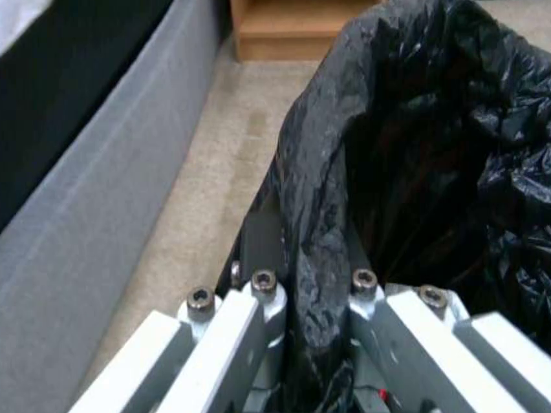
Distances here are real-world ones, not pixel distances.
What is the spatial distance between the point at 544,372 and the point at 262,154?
63.9 cm

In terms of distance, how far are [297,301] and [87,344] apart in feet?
1.491

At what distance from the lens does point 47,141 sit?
0.392 meters

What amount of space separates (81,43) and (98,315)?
0.967 feet

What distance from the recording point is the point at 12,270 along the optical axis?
0.324 m

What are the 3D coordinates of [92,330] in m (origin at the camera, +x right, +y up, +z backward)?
(-0.262, -0.133, -0.440)

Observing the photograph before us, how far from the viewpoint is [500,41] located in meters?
0.158

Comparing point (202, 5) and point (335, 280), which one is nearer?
point (335, 280)

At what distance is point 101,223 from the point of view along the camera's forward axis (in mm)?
443

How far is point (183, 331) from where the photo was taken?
0.269ft

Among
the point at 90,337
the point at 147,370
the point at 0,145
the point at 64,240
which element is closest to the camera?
the point at 147,370

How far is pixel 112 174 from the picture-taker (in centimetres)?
45.9

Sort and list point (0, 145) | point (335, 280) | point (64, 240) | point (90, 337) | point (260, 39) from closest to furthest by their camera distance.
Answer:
point (335, 280)
point (0, 145)
point (64, 240)
point (90, 337)
point (260, 39)

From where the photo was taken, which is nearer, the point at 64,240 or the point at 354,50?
the point at 354,50

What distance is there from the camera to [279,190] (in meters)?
0.124

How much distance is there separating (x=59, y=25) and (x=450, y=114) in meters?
0.458

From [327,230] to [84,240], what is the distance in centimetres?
41.6

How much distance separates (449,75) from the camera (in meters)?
0.164

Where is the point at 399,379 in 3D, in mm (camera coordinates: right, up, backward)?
(32, -33, -82)

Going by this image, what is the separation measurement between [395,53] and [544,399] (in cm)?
11.2

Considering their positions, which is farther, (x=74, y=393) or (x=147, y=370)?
(x=74, y=393)

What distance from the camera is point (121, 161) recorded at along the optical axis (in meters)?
0.477

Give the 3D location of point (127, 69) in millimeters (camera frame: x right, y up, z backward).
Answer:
(-266, 185, -556)
